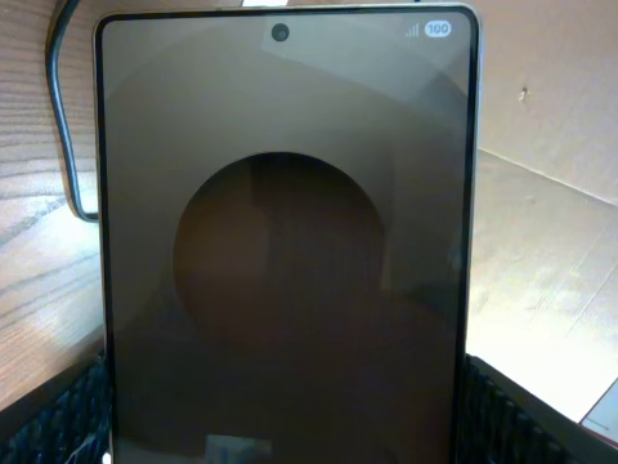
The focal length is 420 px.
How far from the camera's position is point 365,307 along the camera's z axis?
0.287 ft

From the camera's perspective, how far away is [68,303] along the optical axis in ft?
1.053

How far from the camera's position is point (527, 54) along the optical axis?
0.724 meters

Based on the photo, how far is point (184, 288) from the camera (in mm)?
86

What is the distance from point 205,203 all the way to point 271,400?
1.75 inches

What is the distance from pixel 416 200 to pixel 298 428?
0.055 meters

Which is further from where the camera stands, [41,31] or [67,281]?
[67,281]

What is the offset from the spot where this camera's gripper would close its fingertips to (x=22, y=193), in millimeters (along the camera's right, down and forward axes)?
(-155, -55, 129)

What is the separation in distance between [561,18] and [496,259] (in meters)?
0.421

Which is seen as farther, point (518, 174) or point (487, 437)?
point (518, 174)

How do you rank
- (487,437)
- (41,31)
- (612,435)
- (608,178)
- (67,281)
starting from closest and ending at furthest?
1. (487,437)
2. (41,31)
3. (67,281)
4. (608,178)
5. (612,435)

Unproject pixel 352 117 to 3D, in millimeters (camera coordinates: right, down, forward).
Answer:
(8, -22, 83)

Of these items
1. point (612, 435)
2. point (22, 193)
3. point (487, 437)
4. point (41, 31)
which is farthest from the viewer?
point (612, 435)

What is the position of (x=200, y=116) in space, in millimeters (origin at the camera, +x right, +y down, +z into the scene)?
(-22, -23, 82)

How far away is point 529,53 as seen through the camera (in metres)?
0.722

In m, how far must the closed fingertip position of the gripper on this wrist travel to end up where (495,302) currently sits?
0.831

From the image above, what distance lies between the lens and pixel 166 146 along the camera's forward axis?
8.2 centimetres

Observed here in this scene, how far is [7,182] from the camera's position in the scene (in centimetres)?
21.0

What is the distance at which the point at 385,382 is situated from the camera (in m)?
0.090

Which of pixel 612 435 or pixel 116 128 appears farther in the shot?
pixel 612 435

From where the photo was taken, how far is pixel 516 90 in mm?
741

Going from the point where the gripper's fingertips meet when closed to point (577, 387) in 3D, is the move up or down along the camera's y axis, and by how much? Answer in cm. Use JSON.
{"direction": "down", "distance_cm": 26.6}

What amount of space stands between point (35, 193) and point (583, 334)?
0.913 metres

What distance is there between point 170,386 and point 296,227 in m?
0.044

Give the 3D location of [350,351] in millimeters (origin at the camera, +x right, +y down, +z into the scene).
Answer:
(9, 25, 89)

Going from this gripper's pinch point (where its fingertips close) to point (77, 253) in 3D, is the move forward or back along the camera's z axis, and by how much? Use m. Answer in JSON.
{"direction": "forward", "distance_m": 0.209}
